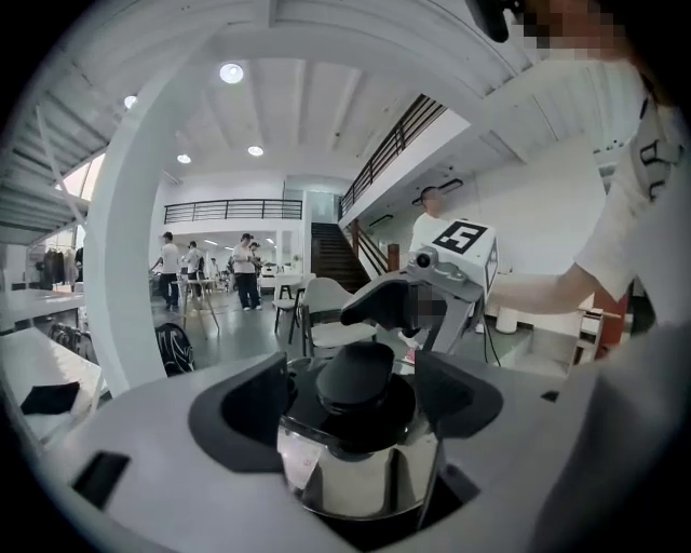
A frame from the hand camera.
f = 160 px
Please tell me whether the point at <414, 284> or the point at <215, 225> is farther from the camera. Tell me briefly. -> The more distant is the point at <215, 225>.
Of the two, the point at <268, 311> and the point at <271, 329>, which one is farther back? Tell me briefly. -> The point at <268, 311> is more distant.
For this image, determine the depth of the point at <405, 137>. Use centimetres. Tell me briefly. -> It's about 233 centimetres away.
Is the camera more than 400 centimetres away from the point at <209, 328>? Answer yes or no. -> No.
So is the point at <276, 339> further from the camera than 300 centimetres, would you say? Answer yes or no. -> No.
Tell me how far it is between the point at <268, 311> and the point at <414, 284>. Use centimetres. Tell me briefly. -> The distance is about 340 centimetres.
